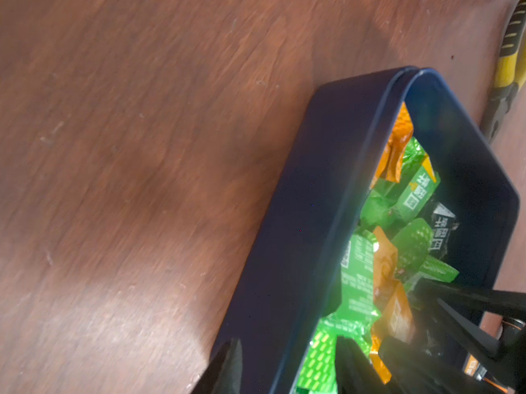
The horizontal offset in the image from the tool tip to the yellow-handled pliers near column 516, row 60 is 24.0 cm to the right.
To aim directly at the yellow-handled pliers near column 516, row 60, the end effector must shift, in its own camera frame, up.
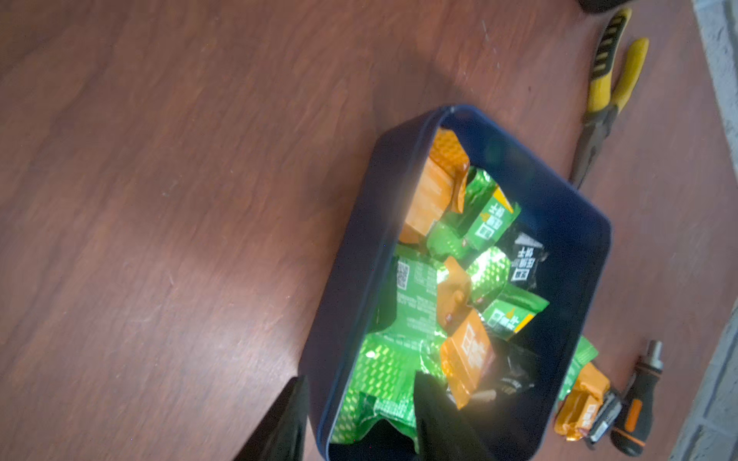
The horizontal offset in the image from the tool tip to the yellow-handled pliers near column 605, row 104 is 22.7 cm to the right.
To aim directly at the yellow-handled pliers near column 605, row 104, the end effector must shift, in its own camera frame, up.
